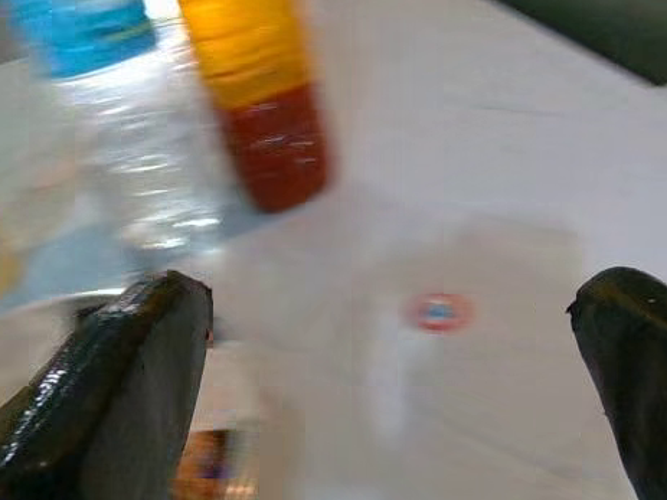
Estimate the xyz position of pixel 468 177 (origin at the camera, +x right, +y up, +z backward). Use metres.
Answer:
(0.073, 0.039, -0.311)

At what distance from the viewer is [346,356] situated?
8.88 inches

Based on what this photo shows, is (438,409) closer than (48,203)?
Yes

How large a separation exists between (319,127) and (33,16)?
0.429 feet

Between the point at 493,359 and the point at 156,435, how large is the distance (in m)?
0.16

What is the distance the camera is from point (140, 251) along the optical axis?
1.041 ft

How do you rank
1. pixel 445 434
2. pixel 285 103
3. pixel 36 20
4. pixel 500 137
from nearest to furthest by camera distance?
pixel 445 434
pixel 36 20
pixel 285 103
pixel 500 137

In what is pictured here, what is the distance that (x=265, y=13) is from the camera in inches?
10.01

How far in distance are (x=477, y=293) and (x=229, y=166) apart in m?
0.14

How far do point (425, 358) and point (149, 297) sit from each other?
0.15 meters

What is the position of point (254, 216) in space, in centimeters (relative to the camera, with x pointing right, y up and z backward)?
(-4.4, 1.8, -32.3)

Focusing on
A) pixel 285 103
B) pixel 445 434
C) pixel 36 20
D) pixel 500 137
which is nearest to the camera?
pixel 445 434

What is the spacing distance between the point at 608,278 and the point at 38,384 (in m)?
0.08

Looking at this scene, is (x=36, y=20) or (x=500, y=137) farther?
(x=500, y=137)

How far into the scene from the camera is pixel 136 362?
6.9 cm

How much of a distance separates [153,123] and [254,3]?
2.77 inches

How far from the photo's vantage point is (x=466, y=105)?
0.38 metres

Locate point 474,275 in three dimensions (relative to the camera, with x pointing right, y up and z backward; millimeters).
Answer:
(61, -11, -249)

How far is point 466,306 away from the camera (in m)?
0.23

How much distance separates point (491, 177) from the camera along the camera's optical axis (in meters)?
0.31

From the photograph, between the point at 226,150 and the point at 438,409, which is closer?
the point at 438,409

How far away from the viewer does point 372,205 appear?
0.31 m

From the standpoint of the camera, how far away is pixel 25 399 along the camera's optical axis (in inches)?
2.46
